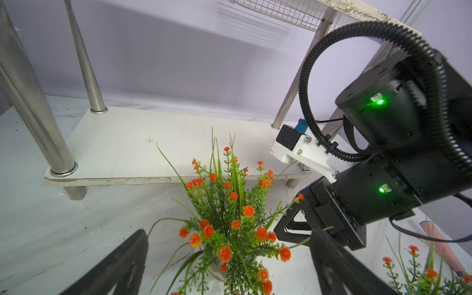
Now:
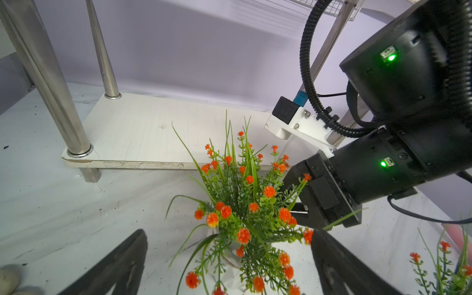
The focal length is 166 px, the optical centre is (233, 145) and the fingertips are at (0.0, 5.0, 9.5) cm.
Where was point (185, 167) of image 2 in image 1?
[172, 181]
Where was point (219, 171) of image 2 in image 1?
[204, 188]
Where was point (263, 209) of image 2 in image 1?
[244, 227]
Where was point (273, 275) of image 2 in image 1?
[255, 289]
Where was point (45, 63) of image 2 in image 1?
[27, 87]
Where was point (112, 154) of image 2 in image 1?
[98, 172]
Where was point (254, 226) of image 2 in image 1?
[236, 242]
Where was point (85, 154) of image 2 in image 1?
[70, 172]
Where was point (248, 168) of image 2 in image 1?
[233, 184]
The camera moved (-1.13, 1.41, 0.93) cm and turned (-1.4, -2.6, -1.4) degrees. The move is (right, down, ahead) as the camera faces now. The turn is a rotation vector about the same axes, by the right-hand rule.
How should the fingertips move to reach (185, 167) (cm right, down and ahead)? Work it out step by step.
Same point in image 1: (172, 181)
Lens distortion: small
Corrected for the turn = (172, 181) rotated by (1.4, 2.6, 1.4) degrees = (180, 175)
Shift in y = 175 - 167 = 8 px, too small to triangulate
Depth ≈ 29.0 cm
Right of the camera = (x - centre x) * depth / focal length = (185 - 233) * 29.0 / 166 = -8.4 cm
Down from the camera = (y - centre y) * depth / focal length = (167 - 145) * 29.0 / 166 = 3.8 cm
From the fingertips = (right, down, depth) - fingertips = (-8.4, 3.8, 29.0) - (0.0, 5.0, 9.5) = (-8.4, -1.2, 19.5) cm
Between the fingers? no
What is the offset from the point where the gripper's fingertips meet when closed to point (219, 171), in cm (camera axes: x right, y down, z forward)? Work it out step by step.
Same point in image 1: (204, 188)
Lens distortion: small, but non-square pixels can throw off triangulation
Depth ≈ 18.2 cm
Right of the camera ≈ -1.5 cm
Down from the camera ≈ 2.7 cm
From the fingertips = (right, down, depth) - fingertips = (-1.5, 2.7, 18.2) - (0.0, 5.0, 9.5) = (-1.5, -2.3, 8.7) cm
Between the fingers? no
